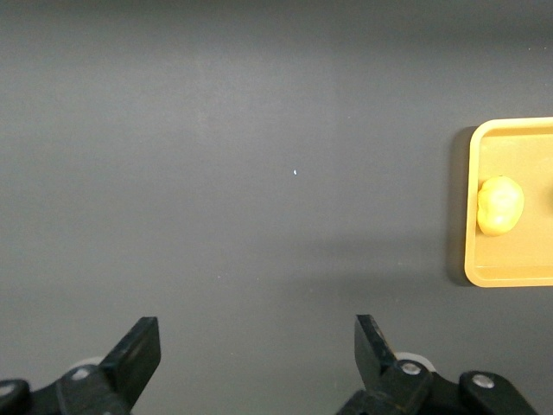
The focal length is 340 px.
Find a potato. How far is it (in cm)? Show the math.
Position in the image: (499, 205)
Edge pixels: (499, 235), (501, 176)
Size in pixels = √((501 − 499)² + (235 − 176)²) = 59 px
Physical size ≈ 9.1 cm
Distance from the camera = focal length × physical size / size in pixels = 340 × 9.1 / 59 = 52.4 cm
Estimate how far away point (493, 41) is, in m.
0.506
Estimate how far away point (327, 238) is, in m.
0.559
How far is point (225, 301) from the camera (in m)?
0.581
